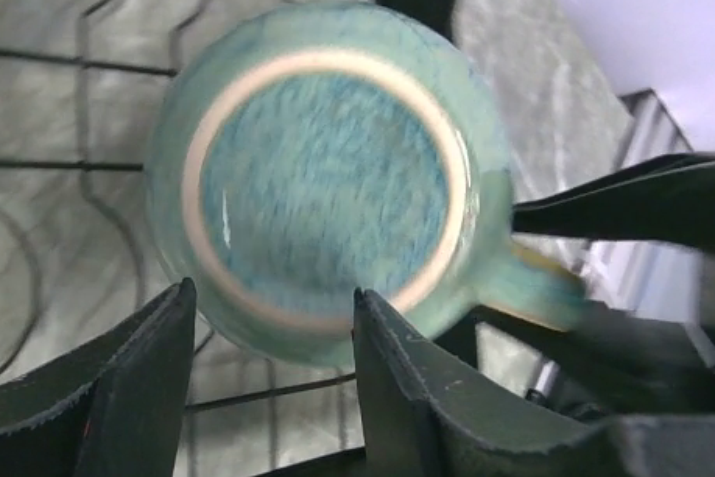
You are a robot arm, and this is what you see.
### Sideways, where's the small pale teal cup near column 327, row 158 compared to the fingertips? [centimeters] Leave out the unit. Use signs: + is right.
1.3

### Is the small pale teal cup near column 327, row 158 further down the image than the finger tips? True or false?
False

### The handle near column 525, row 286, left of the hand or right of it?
right

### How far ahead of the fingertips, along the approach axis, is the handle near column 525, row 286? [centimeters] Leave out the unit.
2.4

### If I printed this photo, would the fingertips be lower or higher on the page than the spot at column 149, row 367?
Higher

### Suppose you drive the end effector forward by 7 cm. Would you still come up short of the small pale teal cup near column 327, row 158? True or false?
False

